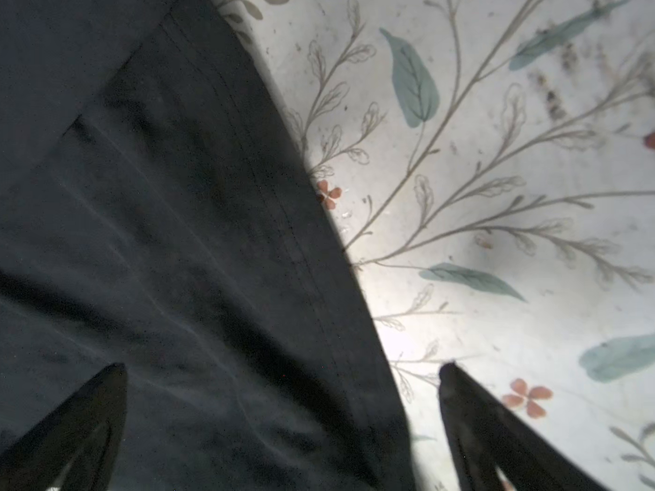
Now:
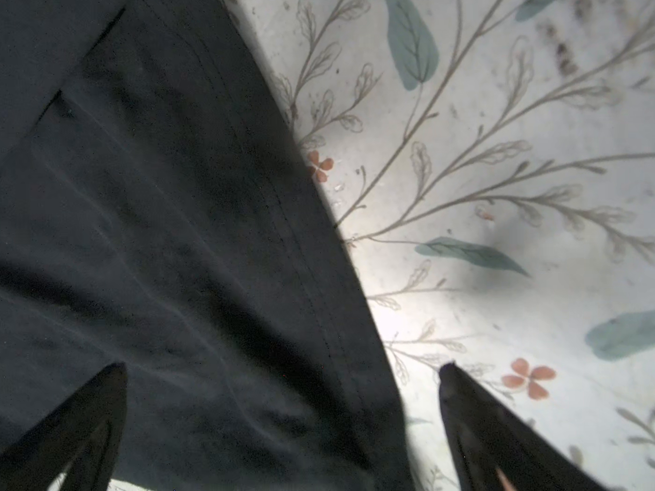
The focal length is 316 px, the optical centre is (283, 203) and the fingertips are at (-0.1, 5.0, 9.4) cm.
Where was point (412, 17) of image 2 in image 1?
[415, 63]
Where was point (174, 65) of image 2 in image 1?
[191, 97]
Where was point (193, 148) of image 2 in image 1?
[209, 175]
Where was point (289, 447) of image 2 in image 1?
[298, 463]
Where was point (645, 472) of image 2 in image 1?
[638, 488]
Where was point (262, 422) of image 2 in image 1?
[273, 439]
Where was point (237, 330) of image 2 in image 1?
[248, 349]
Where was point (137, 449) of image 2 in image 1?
[144, 463]
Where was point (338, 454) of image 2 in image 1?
[347, 471]
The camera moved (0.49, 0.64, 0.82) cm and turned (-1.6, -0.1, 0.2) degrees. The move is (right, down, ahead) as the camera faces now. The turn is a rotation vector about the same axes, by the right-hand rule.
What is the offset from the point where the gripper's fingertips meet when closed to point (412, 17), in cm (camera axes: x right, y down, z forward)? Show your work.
Match in image 1: (415, 63)
Lens distortion: small
Without the rotation = (415, 63) rotated by (1.6, 0.1, -0.2) degrees = (417, 52)
Shift in y = 52 − 17 = 35 px
Pixels from centre = 52 − 203 = -151 px
Depth = (focal length × move down − pixels from centre × move ahead) ÷ shift = (316 × 0.64 − (-151) × 0.82) ÷ 35 = (202.24 − (-123.82)) ÷ 35 = 326.06 ÷ 35 = 9.3 cm
Right of the camera ≈ 3.8 cm
Down from the camera ≈ -5.1 cm
From the fingertips = (right, down, depth) − fingertips = (3.8, -5.1, 9.3) − (-0.1, 5.0, 9.4) = (3.9, -10.1, -0.1) cm
Between the fingers? no
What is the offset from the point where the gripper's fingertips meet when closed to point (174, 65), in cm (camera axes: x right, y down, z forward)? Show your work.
Match in image 1: (191, 97)
Lens distortion: small
Without the rotation = (191, 97) rotated by (1.6, 0.1, -0.2) degrees = (190, 87)
Shift in y = 87 − 65 = 22 px
Pixels from centre = 87 − 203 = -116 px
Depth = (focal length × move down − pixels from centre × move ahead) ÷ shift = (316 × 0.64 − (-116) × 0.82) ÷ 22 = (202.24 − (-95.12)) ÷ 22 = 297.36 ÷ 22 = 13.5 cm
Right of the camera ≈ -4.7 cm
Down from the camera ≈ -5.5 cm
From the fingertips = (right, down, depth) − fingertips = (-4.7, -5.5, 13.5) − (-0.1, 5.0, 9.4) = (-4.6, -10.5, 4.1) cm
Between the fingers? no
